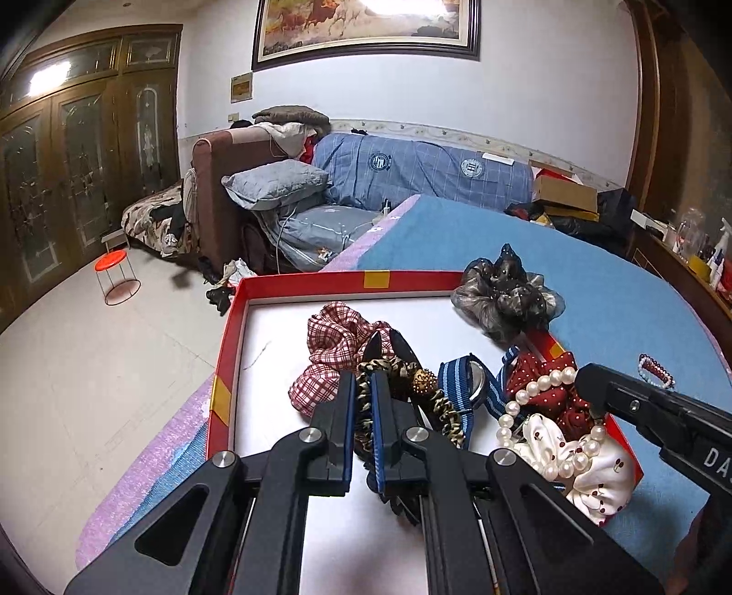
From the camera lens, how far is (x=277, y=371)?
19.0cm

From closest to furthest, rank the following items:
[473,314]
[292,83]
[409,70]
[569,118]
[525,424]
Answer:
[525,424] < [473,314] < [569,118] < [409,70] < [292,83]

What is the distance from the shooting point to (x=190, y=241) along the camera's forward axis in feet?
5.12

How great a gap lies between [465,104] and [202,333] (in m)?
2.10

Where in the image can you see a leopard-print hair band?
[403, 373]

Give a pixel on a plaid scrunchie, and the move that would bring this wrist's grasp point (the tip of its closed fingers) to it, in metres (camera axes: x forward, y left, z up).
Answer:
[336,341], offset (0.047, 0.017, 0.013)

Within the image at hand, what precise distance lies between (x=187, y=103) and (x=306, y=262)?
9.359 feet

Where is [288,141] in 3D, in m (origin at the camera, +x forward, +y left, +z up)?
(1.611, 0.503, 1.116)

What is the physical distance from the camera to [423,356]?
0.22 meters

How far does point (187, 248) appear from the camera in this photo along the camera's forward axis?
1.56m

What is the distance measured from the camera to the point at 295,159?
1751mm

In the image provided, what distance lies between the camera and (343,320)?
185mm

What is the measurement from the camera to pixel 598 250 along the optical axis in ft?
1.74

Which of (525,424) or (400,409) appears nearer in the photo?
(400,409)

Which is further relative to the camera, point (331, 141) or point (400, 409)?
point (331, 141)

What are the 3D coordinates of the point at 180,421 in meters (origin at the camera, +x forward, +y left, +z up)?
(0.151, 0.126, -0.078)

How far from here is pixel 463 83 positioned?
1316 mm

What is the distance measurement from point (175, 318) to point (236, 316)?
5.041ft

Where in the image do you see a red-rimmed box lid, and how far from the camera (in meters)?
[228,339], 0.181 meters

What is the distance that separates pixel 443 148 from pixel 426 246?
147.0 centimetres
